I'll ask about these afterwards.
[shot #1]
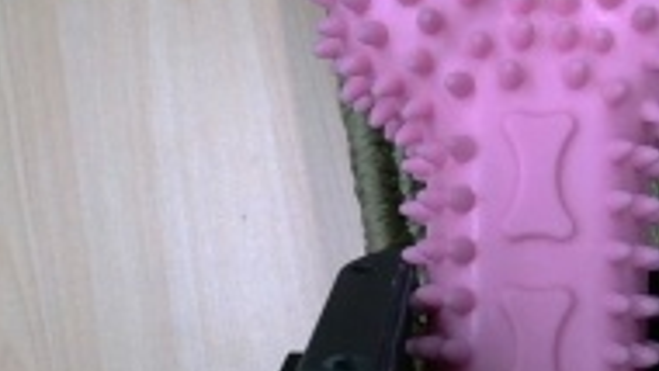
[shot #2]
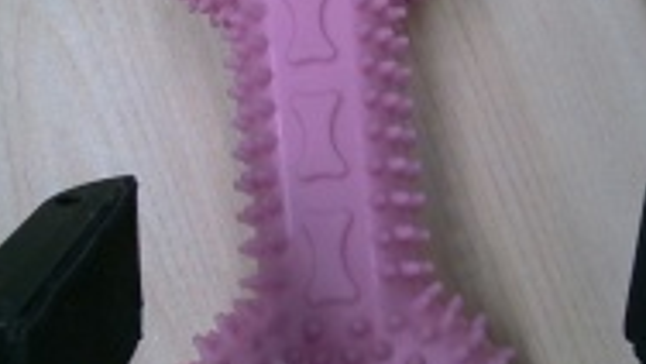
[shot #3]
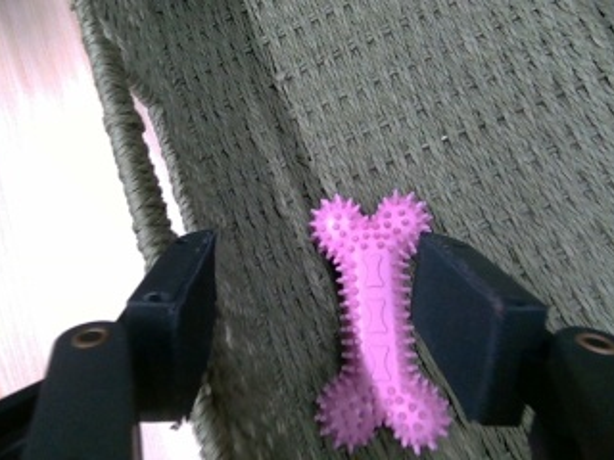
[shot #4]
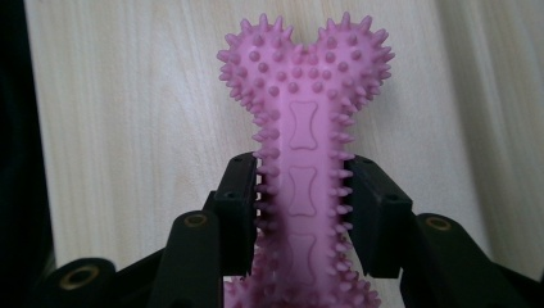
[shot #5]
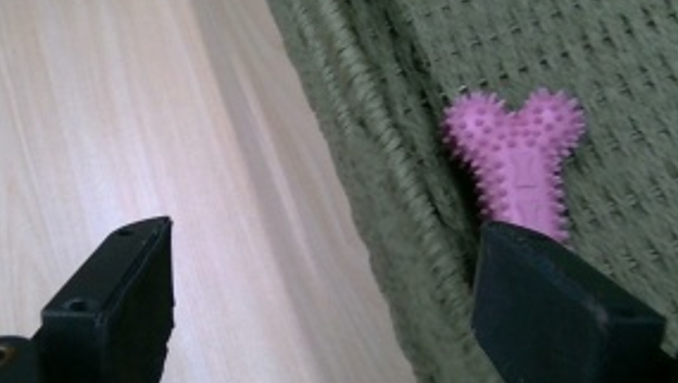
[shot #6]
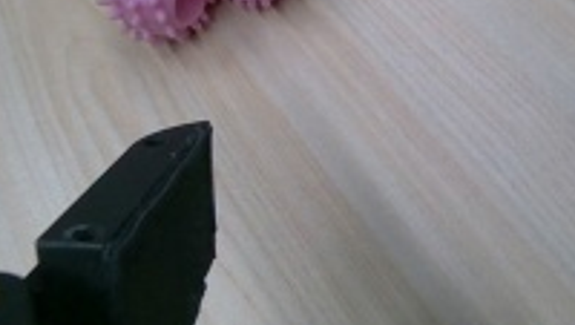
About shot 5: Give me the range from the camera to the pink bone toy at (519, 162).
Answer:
0.222 m.
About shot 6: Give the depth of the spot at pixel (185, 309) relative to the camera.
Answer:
0.088 m.
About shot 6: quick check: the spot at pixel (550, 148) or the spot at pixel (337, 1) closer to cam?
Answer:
The spot at pixel (550, 148).
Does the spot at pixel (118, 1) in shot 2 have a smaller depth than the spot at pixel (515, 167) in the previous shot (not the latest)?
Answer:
Yes.
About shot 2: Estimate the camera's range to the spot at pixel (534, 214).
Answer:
0.150 m.
